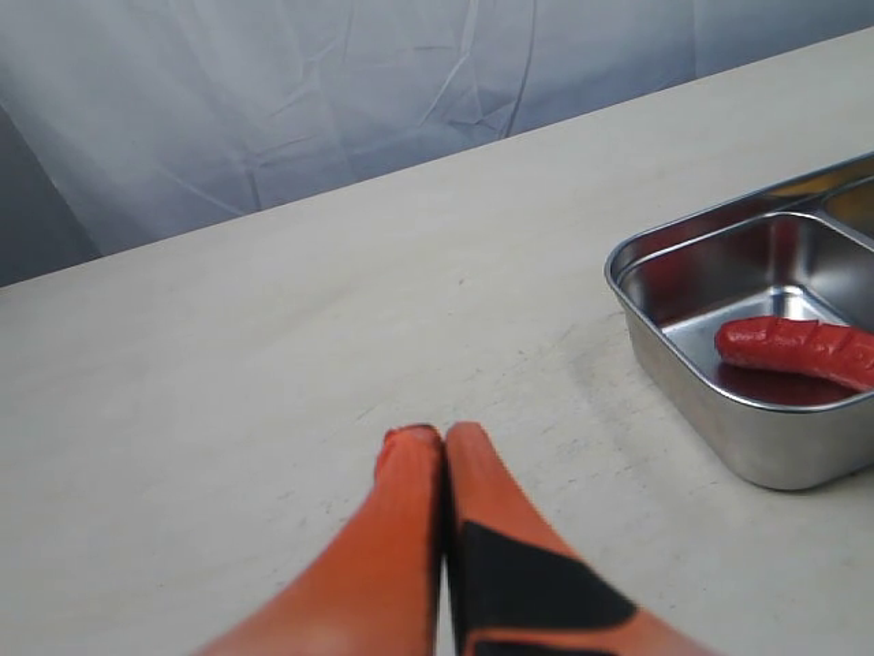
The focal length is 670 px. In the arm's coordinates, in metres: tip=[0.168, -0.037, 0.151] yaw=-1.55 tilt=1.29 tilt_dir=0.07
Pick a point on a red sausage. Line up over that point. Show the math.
Red sausage: pixel (829, 351)
Going straight down, the gripper lands: below the image
Error right in the image ≈ 0.163 m
Error up in the image ≈ 0.168 m
Image right, in the arm's axes = (cos(yaw), sin(yaw)) = (cos(-1.55), sin(-1.55)) = (0.021, -1.000)
Image up, in the arm's axes = (-sin(yaw), cos(yaw)) = (1.000, 0.021)
Move = error right × image right + error up × image up = 0.163 × (0.021, -1.000) + 0.168 × (1.000, 0.021) = (0.171, -0.159) m
Target = tip + move = (0.168, -0.037) + (0.171, -0.159) = (0.339, -0.196) m
Distance to move = √(0.171² + (-0.159)²) = 0.233 m
Lined up to begin with (within 0.02 m)? 0.233 ≥ 0.02, so no
